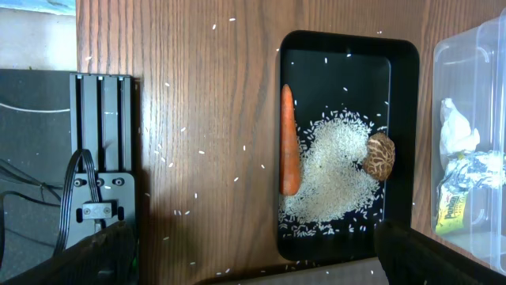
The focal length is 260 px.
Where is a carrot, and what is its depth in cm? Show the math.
Location: (290, 161)
Edges: (290, 195), (291, 91)
Size in the image = sqrt((291 - 290)**2 + (195 - 91)**2) = 104 px
Actual size ~ 12.6 cm
Distance from the camera = focal length * actual size / size in the image = 260 * 12.6 / 104 = 31.5 cm
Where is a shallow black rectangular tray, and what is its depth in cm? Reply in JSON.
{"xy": [371, 66], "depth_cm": 34.9}
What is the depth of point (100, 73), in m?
0.28
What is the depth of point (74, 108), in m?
0.26
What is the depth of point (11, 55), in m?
0.28
